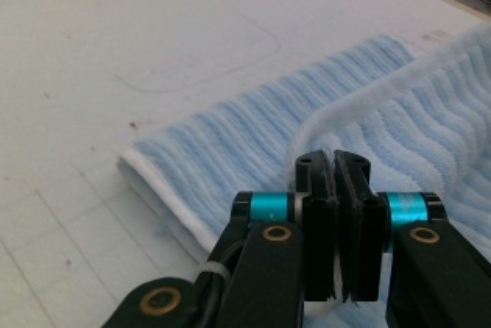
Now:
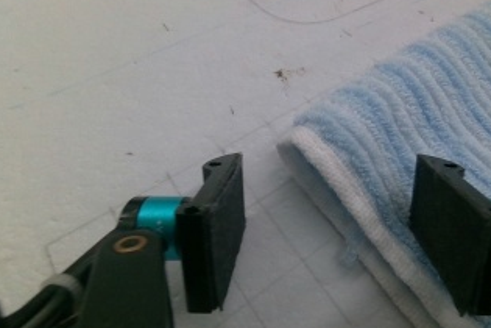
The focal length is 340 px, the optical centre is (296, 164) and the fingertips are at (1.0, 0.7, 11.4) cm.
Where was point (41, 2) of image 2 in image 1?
out of view
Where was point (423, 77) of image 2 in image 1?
[218, 119]
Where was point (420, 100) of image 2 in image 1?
[216, 131]
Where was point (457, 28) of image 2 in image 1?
[250, 93]
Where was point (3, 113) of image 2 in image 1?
out of view
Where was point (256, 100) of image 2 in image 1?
[112, 141]
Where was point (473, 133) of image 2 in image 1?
[253, 150]
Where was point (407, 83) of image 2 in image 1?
[207, 122]
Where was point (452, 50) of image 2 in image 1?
[244, 105]
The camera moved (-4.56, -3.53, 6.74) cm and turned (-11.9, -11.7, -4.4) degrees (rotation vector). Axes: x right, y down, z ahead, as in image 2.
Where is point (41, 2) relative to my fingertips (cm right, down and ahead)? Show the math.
Match in image 1: out of view, so can't triangulate
Depth ≈ 15.3 cm
Right of the camera ≈ -11.6 cm
Down from the camera ≈ -7.4 cm
Offset = (right, down, depth) − fingertips = (-11.6, -7.4, 15.3) − (1.0, 0.7, 11.4) = (-12.6, -8.1, 3.9) cm
Is that point where the fingertips would close? no
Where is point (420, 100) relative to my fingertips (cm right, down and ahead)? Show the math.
Match in image 1: (216, 131)
Lens distortion: small
Without the rotation = (216, 131) rotated by (11.9, 11.7, 4.4) degrees = (291, 55)
Disparity in x = 291 − 420 = -129 px
Pixels from centre = 291 − 296 = -5 px
Depth = (focal length × move right − pixels from centre × move ahead) ÷ disparity = (340 × (-4.56) − (-5) × 6.74) ÷ (-129) = (-1550.4 − (-33.7)) ÷ (-129) = -1516.7 ÷ (-129) = 11.8 cm
Right of the camera = (x − centre x) × depth ÷ focal length = (420 − 296) × 11.8 ÷ 340 = 4.3 cm
Down from the camera = (y − centre y) × depth ÷ focal length = (100 − 164) × 11.8 ÷ 340 = -2.2 cm
Offset = (right, down, depth) − fingertips = (4.3, -2.2, 11.8) − (1.0, 0.7, 11.4) = (3.3, -2.9, 0.4) cm
Is that point where the fingertips would close? no
